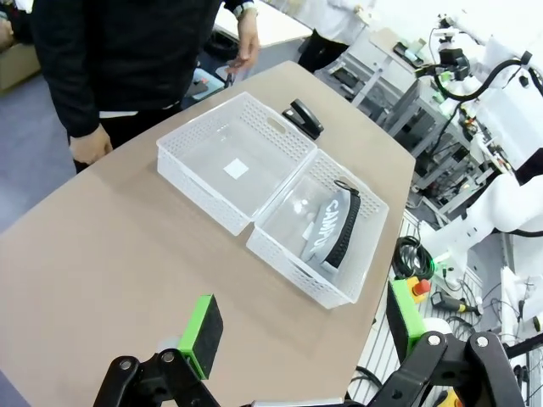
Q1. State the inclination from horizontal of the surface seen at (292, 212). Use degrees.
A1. 0

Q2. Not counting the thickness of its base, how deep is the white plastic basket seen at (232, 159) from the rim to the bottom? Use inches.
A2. 2.7

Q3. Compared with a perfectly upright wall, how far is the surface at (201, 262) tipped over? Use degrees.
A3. 90

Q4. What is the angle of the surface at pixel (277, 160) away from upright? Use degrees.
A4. 88

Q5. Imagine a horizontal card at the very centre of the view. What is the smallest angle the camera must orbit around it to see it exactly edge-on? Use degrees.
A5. 46

